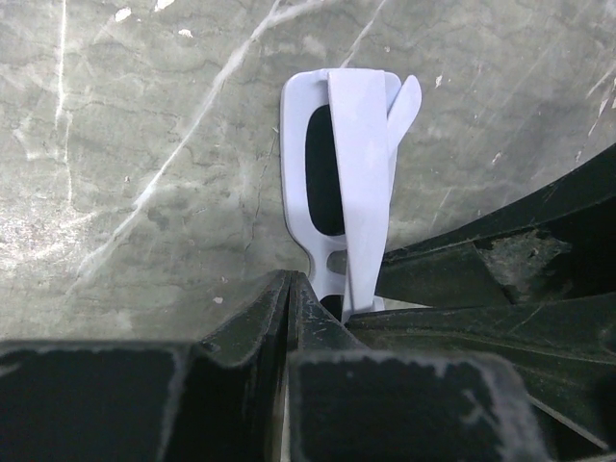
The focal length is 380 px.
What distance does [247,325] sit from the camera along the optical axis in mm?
89

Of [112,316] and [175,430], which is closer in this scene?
[175,430]

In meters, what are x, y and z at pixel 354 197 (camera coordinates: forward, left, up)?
(0.124, -0.016, 0.012)

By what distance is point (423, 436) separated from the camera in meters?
0.029

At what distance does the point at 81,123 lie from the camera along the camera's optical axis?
11.3cm

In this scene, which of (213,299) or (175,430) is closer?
(175,430)

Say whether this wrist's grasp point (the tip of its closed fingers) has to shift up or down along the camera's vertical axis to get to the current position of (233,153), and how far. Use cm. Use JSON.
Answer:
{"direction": "up", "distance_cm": 4.6}

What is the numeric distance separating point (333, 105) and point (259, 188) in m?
0.041

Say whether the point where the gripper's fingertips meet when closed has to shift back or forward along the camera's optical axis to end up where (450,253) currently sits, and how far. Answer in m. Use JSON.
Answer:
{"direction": "back", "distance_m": 0.025}

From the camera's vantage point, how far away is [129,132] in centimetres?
11.8

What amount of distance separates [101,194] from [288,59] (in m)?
0.076

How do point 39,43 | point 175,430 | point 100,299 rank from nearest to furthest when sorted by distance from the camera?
point 175,430 → point 39,43 → point 100,299

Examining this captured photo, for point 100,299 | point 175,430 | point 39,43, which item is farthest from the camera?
point 100,299

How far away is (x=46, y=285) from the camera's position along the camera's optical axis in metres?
0.125

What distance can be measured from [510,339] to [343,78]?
0.086 meters

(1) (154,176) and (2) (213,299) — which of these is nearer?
(1) (154,176)

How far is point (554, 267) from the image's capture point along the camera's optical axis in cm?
11.9

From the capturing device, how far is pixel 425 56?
142mm

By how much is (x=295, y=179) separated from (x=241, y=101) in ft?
0.105

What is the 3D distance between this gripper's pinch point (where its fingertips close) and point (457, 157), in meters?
0.082

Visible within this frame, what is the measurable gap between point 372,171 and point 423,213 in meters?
0.053

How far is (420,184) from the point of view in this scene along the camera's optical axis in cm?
15.9

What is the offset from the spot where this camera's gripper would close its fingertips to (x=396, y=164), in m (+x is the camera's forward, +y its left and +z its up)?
(0.003, -0.035, 0.047)

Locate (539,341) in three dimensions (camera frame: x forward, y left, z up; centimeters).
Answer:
(8.3, -5.2, -2.4)

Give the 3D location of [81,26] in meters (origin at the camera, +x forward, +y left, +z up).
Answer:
(0.106, 0.064, 0.059)

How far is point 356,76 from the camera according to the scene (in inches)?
4.58

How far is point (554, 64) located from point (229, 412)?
0.190 metres
